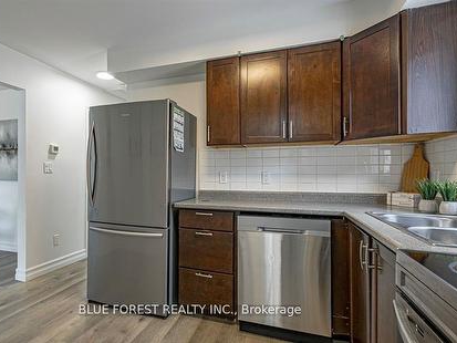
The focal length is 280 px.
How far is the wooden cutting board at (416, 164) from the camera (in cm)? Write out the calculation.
Edge pixels: (420, 142), (412, 193)
Actual size ≈ 38.9 cm
Size in pixels = √((420 - 412)² + (193 - 142)²) = 52 px
Depth = focal length × actual size / size in pixels = 280 × 38.9 / 52 = 209.5 cm
